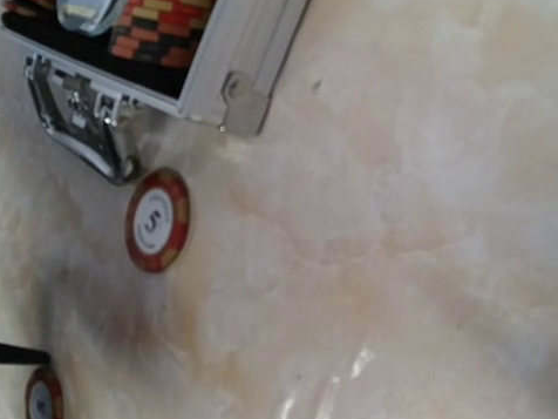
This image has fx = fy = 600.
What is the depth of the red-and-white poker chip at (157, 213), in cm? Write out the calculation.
Actual span ~ 4.0 cm
Opposite edges: (157, 170), (157, 271)
Span in pixels = 271 - 170 = 101 px
Depth = focal length * actual span / span in pixels = 600 * 4.0 / 101 = 23.8 cm
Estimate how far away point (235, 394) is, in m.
0.195
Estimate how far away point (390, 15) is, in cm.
17.3
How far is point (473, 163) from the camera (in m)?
0.151
